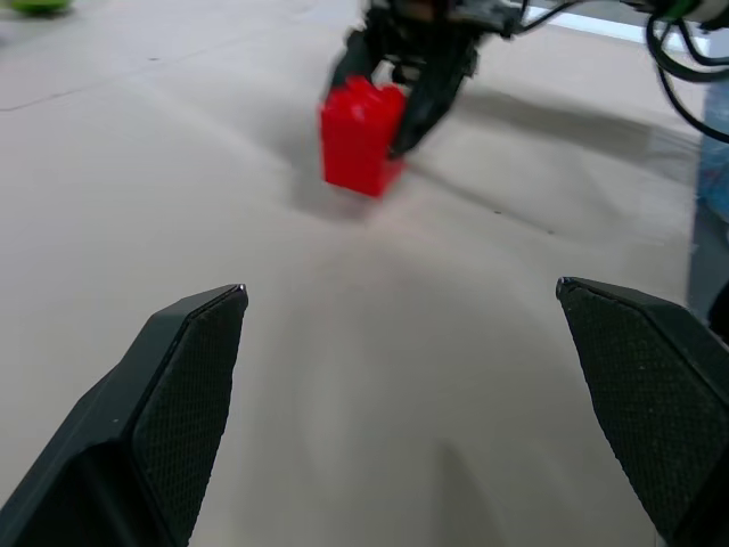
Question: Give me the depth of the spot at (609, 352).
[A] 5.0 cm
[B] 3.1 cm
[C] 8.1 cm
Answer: [C]

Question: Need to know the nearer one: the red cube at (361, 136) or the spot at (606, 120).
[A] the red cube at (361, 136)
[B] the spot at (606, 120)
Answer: [A]

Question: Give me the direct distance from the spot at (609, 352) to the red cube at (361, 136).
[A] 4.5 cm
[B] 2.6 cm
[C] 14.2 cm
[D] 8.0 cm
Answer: [C]

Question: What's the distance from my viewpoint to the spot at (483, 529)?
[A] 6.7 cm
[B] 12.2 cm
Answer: [B]

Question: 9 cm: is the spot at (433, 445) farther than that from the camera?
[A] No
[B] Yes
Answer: [B]

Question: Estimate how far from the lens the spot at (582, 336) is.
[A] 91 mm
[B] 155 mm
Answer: [A]

